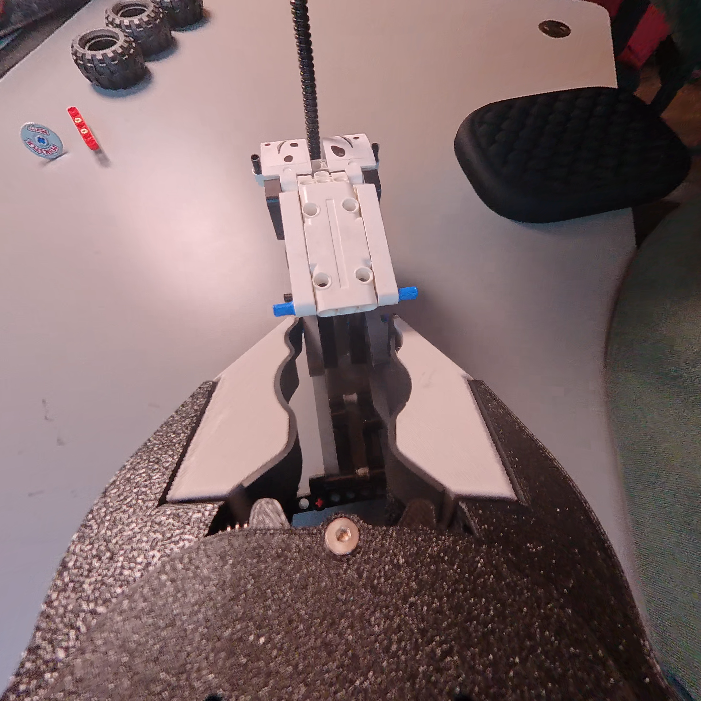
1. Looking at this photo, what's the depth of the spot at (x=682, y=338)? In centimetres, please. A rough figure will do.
About 15 cm.
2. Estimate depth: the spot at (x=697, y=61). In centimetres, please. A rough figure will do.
About 20 cm.
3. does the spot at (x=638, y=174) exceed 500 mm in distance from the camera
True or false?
False.
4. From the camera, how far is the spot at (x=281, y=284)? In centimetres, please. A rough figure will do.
About 21 cm.
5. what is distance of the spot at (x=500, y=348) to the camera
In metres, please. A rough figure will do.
About 0.19 m.
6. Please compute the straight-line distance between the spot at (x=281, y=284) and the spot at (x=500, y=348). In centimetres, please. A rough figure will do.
About 15 cm.
